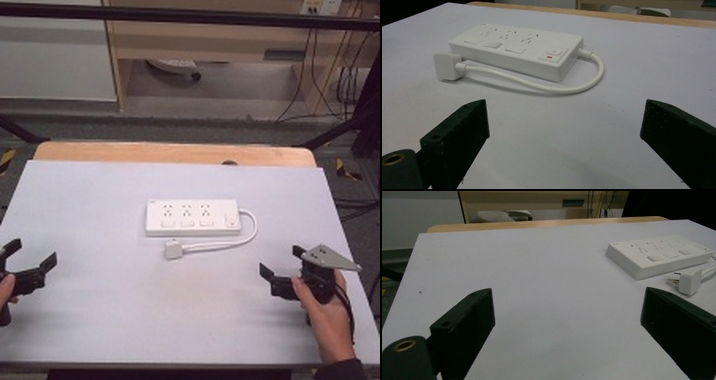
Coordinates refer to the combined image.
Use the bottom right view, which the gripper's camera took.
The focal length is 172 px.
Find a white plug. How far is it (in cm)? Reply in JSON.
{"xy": [689, 281], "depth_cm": 25.5}
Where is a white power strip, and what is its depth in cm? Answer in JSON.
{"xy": [660, 255], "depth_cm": 31.4}
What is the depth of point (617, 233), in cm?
43.6
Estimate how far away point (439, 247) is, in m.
0.31
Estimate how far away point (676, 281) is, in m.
0.28
